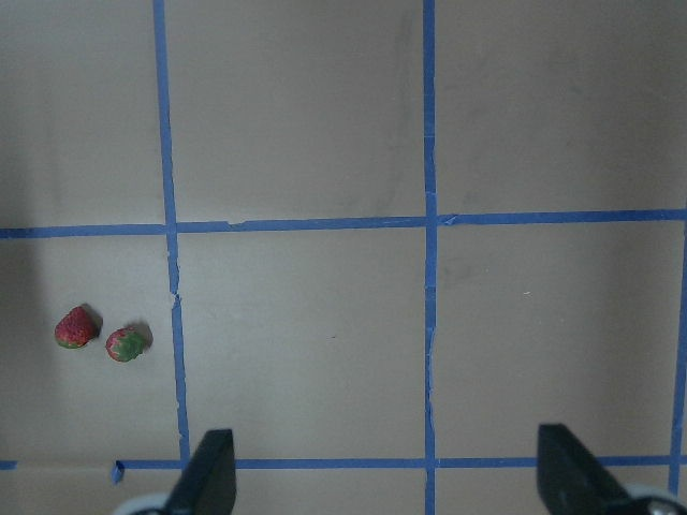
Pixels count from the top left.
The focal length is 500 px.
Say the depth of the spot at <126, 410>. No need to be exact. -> 491 millimeters
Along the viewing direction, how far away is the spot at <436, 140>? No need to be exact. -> 449 millimeters
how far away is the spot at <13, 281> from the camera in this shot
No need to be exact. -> 479 millimeters
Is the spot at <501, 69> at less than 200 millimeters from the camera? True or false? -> False
